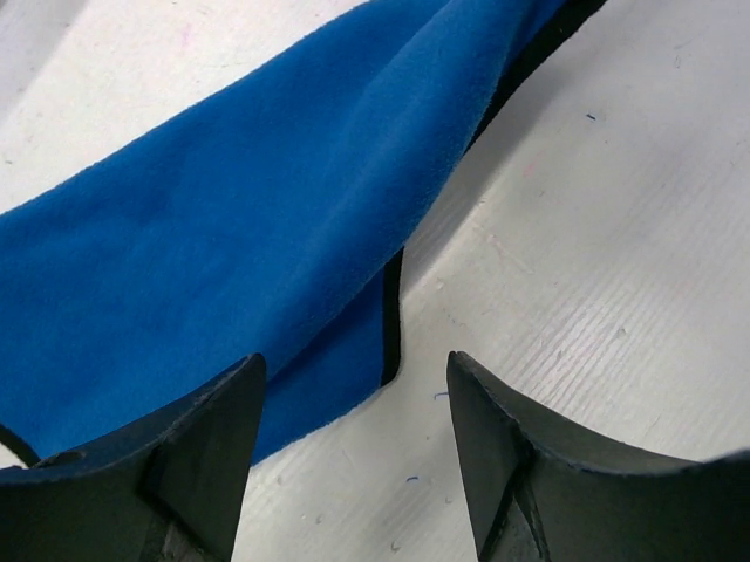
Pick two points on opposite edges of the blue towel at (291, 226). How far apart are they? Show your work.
True size ≈ 15.6 cm
Edge pixels: (214, 95), (382, 382)
Size in pixels = √((382 − 214)² + (382 − 95)²) = 333 px
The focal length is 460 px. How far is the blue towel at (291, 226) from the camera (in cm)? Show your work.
Depth = focal length × true size ÷ size in pixels = 460 × 15.6 ÷ 333 = 21.5 cm
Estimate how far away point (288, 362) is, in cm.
19.9
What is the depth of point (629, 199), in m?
0.199
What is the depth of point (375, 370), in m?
0.204
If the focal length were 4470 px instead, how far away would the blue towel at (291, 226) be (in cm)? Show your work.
Depth = focal length × true size ÷ size in pixels = 4470 × 15.6 ÷ 333 = 209.4 cm
